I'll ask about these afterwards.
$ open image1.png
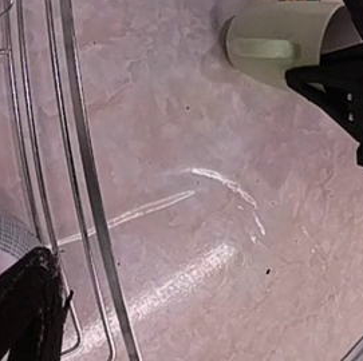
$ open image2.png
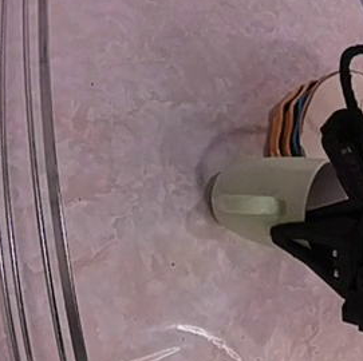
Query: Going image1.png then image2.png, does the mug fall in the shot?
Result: Yes.
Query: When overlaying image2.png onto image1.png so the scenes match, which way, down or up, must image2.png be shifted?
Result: Up.
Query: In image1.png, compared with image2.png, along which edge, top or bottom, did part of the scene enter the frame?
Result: Bottom.
